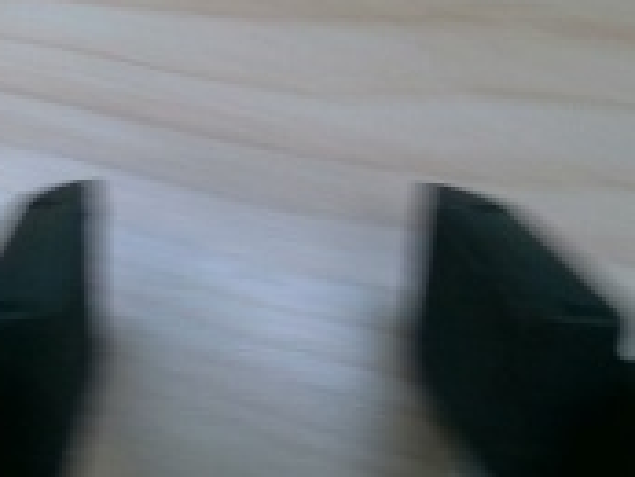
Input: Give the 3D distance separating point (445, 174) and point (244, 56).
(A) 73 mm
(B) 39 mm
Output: B
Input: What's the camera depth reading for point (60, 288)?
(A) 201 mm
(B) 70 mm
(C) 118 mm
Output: B
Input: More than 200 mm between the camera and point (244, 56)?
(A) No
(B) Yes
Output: A
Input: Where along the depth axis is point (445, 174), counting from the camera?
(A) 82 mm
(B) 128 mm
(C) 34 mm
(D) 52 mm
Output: B
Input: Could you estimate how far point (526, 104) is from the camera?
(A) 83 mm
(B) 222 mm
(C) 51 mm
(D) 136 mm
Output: D
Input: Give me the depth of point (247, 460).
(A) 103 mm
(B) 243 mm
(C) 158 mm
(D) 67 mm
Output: A
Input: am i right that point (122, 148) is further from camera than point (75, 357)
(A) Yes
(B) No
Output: A
